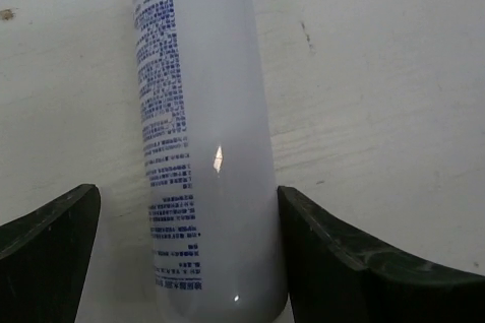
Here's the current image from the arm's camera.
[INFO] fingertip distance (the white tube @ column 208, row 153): 34 millimeters.
